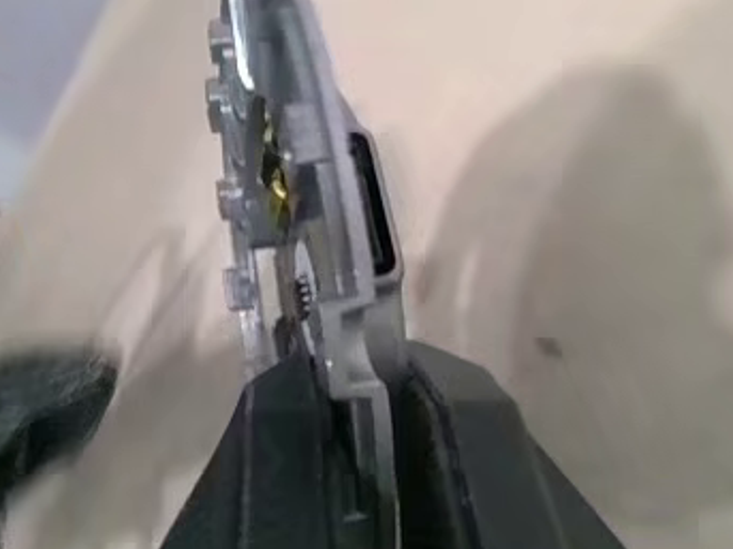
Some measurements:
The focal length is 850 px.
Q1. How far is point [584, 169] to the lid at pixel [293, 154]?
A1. 8.5 cm.

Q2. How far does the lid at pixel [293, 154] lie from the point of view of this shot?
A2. 8.6 cm.

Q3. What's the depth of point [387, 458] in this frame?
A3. 8.0 cm.

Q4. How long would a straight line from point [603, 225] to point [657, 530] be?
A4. 5.4 cm.

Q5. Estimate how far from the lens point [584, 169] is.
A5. 15.7 cm.

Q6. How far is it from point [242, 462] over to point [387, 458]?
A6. 1.6 cm.

